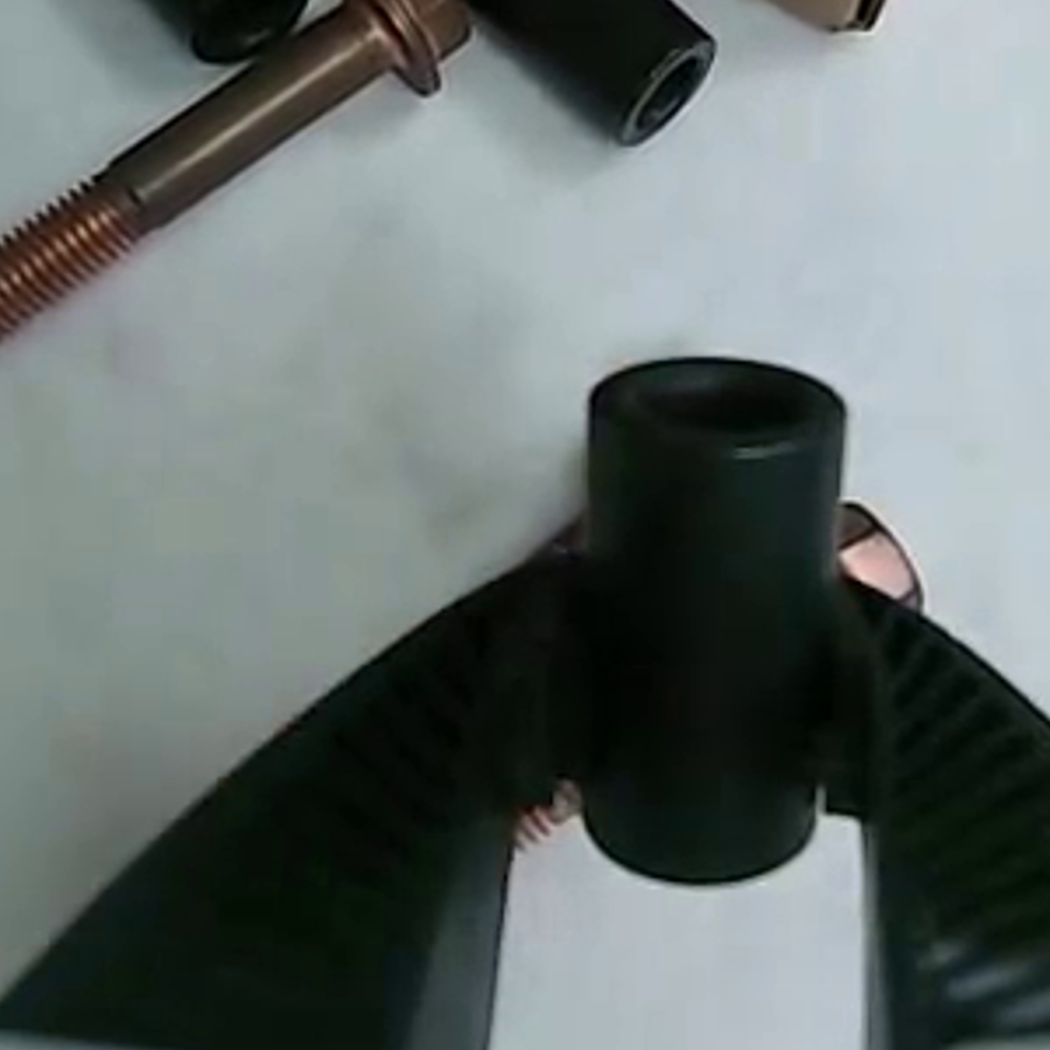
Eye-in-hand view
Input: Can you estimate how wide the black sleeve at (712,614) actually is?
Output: Roughly 0.8 in.
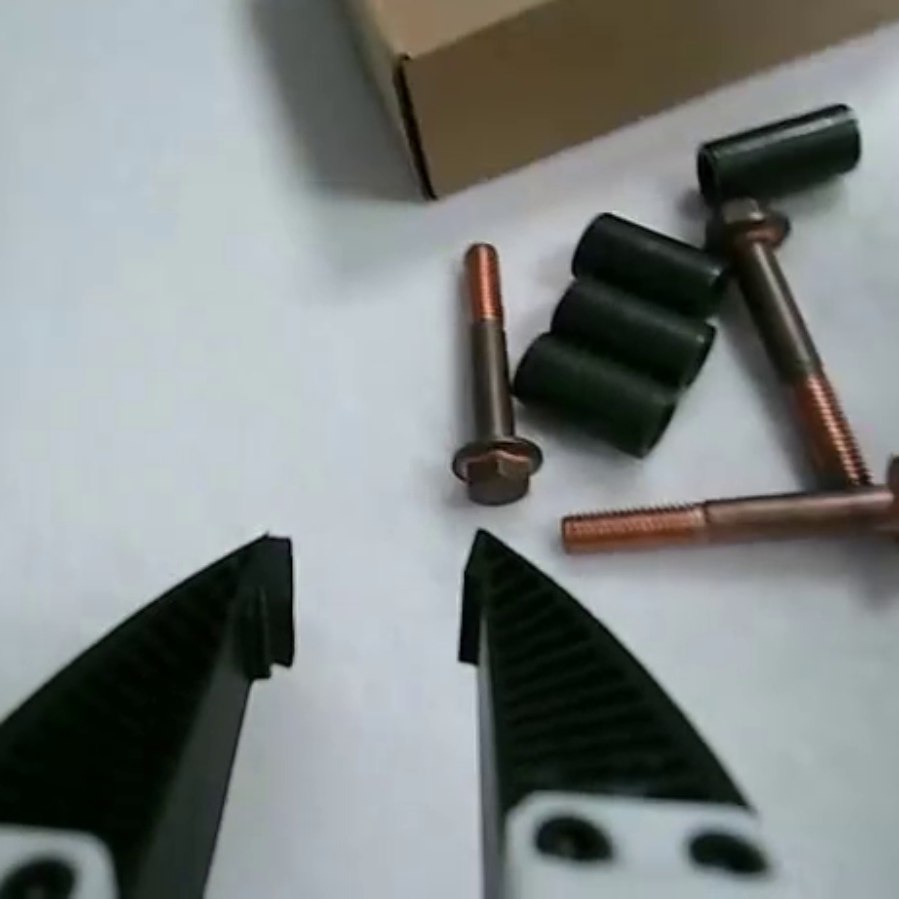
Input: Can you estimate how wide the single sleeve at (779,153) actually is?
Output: Roughly 0.7 in.
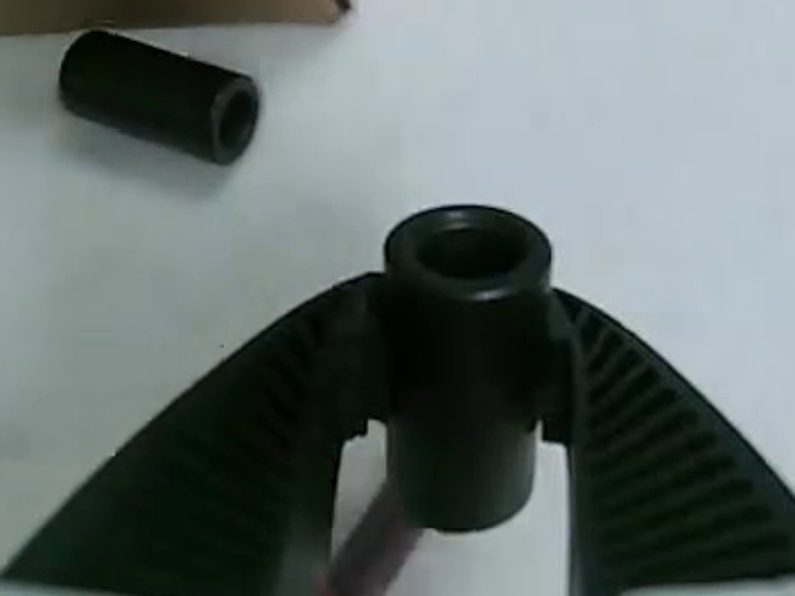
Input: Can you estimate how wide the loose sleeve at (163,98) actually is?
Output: Roughly 0.7 in.
